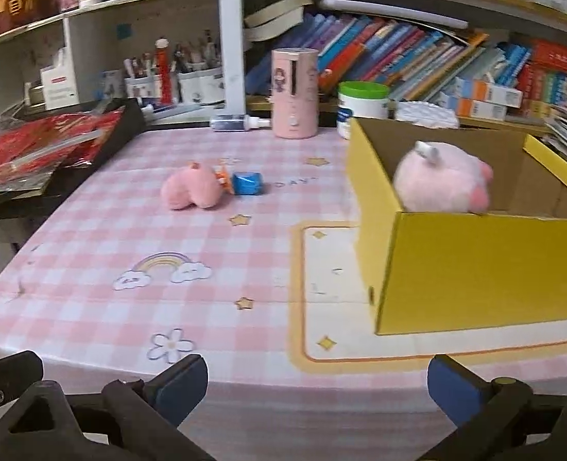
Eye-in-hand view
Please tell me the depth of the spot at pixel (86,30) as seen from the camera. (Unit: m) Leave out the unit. 0.784
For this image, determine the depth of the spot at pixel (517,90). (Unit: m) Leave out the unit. 0.701
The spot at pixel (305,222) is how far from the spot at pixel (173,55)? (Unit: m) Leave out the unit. 0.668
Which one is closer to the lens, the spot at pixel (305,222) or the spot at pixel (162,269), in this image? spot at pixel (162,269)
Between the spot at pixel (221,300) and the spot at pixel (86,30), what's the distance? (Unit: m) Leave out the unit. 0.848
